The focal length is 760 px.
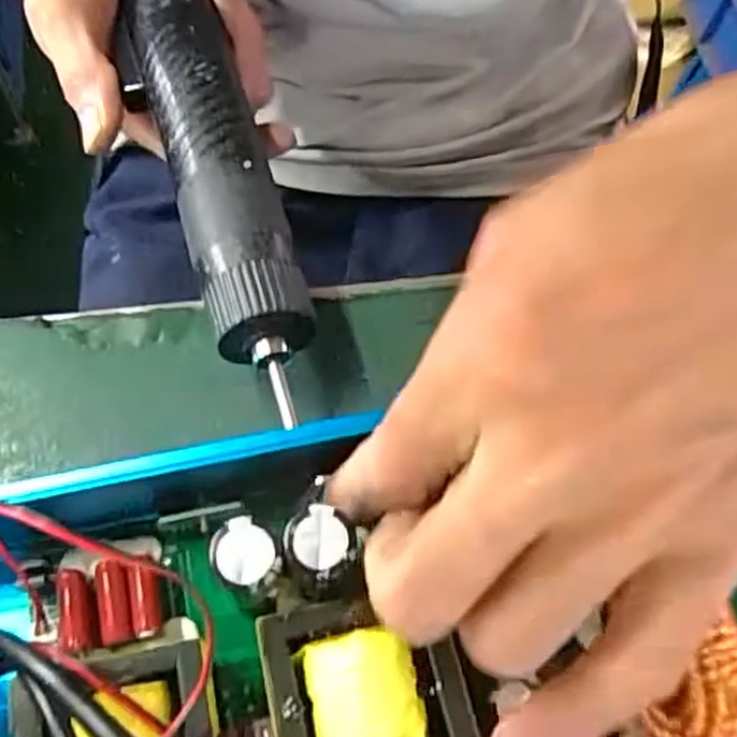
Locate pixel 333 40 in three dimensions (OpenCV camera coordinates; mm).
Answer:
(-18, -164, 377)

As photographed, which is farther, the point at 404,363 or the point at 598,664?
the point at 404,363

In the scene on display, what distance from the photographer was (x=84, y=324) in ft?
0.87

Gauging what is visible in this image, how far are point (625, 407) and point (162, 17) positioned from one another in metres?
0.23

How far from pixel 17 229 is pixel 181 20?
0.95 m

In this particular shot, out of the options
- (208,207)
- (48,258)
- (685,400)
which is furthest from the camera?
(48,258)

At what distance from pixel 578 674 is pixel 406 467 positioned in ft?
0.18

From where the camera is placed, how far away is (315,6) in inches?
14.45

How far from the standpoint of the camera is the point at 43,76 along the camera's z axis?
3.740ft

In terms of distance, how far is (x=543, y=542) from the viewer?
0.15 metres

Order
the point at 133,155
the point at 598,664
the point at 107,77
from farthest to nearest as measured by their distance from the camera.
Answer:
1. the point at 133,155
2. the point at 107,77
3. the point at 598,664

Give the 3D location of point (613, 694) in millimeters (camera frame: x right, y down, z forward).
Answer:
(48, 64, 154)

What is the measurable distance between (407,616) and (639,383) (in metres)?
0.06

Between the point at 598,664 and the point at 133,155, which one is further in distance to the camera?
the point at 133,155

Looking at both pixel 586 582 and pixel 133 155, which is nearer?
pixel 586 582

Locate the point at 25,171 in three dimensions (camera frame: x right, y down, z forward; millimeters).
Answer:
(-522, -300, 1109)

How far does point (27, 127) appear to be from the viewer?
1.11 meters

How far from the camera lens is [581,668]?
0.16 m

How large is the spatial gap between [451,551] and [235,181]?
14.9 cm

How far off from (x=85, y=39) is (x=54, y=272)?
3.150 ft

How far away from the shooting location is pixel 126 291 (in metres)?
0.39

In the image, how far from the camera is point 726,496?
5.63 inches

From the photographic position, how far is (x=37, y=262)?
3.696 feet
